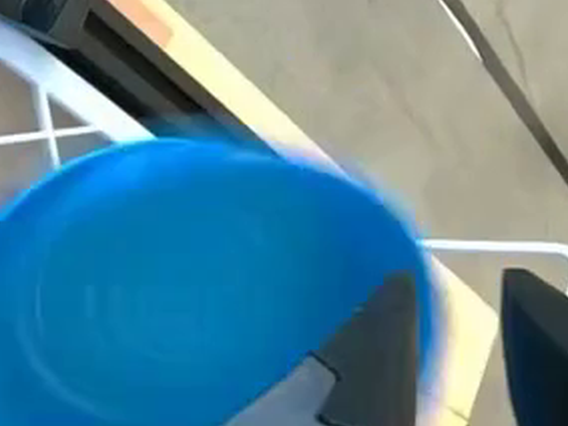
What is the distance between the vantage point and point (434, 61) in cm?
169.6

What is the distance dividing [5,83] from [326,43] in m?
1.297

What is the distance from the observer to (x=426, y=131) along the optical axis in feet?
5.506

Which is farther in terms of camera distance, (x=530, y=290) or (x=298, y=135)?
(x=298, y=135)

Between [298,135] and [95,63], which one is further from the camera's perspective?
[298,135]

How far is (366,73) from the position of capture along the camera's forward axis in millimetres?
1531

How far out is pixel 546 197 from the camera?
6.843ft

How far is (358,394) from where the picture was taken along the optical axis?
6.6 cm

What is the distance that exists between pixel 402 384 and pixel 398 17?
5.375ft

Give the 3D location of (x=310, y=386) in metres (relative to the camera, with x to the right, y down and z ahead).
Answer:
(0.003, 0.018, 0.068)

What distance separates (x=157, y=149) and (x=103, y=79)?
2.27 inches

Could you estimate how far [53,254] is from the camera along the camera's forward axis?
0.573 ft

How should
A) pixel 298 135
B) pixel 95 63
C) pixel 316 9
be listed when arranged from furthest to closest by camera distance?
pixel 316 9 > pixel 298 135 > pixel 95 63

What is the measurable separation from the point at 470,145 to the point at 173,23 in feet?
5.437

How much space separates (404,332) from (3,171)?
163mm

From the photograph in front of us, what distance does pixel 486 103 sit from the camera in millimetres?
1862

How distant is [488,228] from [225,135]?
1.726 metres

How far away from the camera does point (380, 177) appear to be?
156.4cm

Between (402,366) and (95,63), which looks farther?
(95,63)

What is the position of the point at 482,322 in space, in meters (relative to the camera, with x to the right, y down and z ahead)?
(0.124, 0.068, 0.395)

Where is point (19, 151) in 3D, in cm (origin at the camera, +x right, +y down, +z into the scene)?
(-7.7, -1.9, 21.3)

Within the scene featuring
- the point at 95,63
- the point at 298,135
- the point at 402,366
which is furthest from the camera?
the point at 298,135

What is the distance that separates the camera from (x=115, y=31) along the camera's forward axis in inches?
8.81
